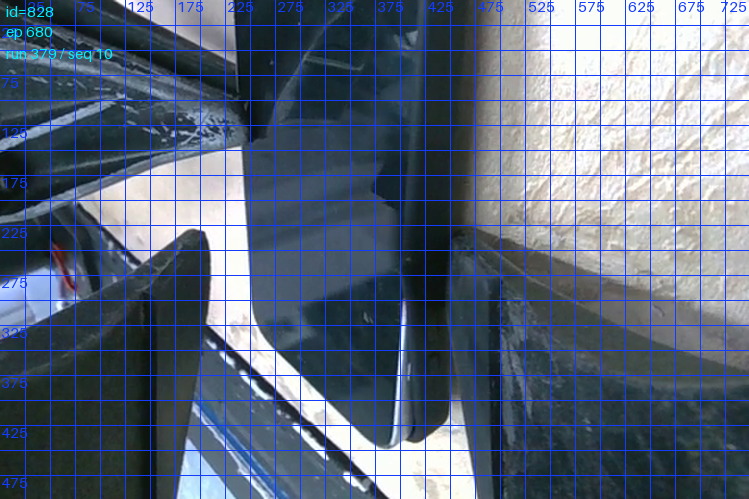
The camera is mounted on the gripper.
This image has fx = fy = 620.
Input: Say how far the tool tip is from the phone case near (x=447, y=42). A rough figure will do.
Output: 0.06 metres
